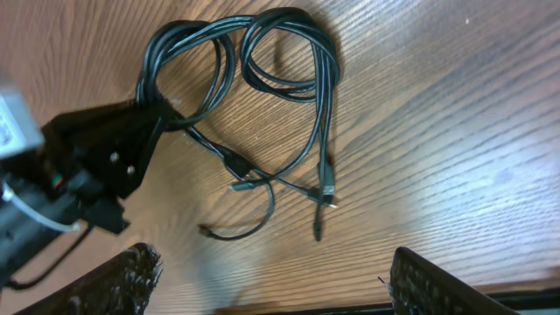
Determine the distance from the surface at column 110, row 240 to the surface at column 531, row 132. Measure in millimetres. roughly 648 millimetres
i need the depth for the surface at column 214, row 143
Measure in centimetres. Approximately 31.8 centimetres.
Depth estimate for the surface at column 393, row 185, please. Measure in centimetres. 25.2 centimetres.
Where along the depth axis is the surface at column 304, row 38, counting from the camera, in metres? Maybe 0.230 metres.
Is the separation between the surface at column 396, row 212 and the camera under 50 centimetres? Yes.
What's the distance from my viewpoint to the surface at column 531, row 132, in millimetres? About 193 millimetres.
